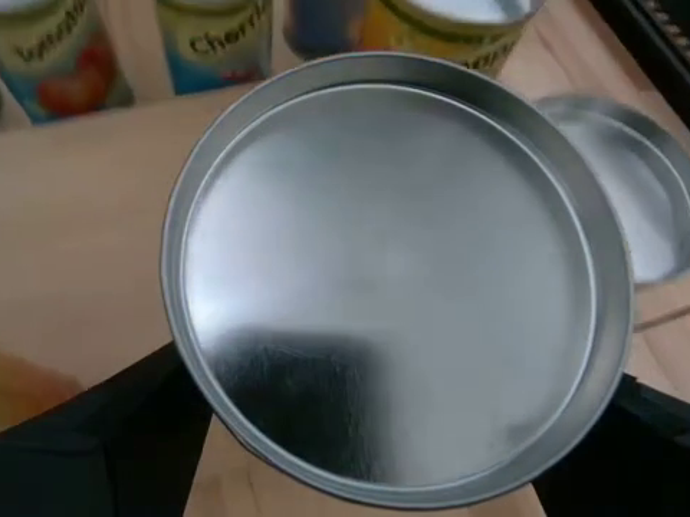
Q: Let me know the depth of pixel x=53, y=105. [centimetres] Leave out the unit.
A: 25.4
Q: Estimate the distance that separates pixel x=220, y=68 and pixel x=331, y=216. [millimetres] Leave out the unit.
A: 214
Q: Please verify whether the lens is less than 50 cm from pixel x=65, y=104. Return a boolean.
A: True
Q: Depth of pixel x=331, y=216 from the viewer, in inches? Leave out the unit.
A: 2.9
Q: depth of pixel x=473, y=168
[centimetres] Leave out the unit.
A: 7.9
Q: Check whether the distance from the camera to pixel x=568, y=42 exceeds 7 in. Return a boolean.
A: True
